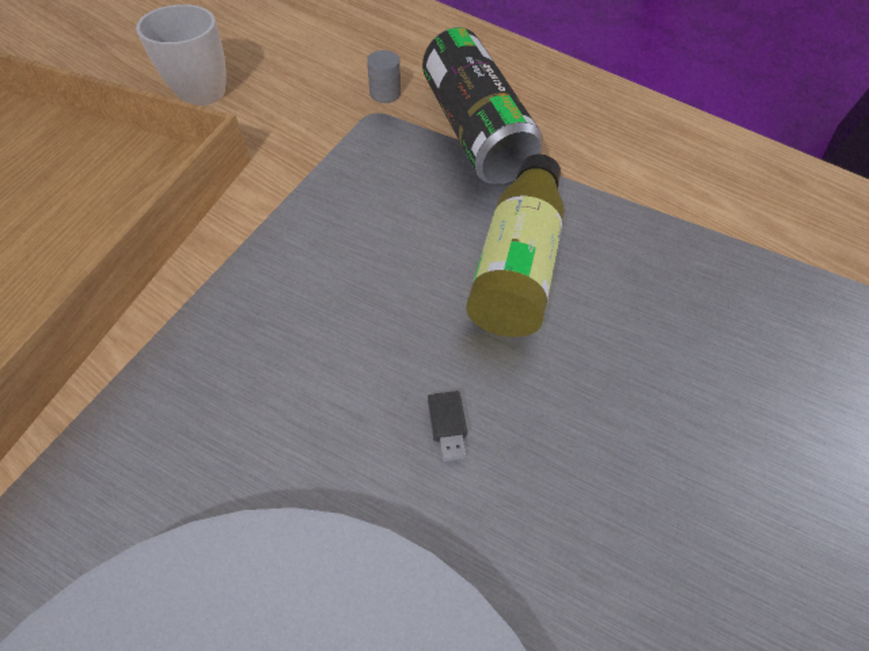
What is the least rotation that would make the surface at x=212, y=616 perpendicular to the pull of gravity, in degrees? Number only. 17
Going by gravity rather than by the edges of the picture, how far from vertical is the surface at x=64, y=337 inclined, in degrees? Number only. 0
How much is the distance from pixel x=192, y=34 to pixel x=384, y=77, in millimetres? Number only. 164
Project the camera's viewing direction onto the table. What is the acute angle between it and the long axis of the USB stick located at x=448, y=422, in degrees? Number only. 12
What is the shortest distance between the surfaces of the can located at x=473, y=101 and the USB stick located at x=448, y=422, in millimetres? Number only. 169
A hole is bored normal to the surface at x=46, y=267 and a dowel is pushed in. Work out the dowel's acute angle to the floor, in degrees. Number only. 90
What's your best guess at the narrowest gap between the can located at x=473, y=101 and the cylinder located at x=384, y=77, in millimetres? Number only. 19
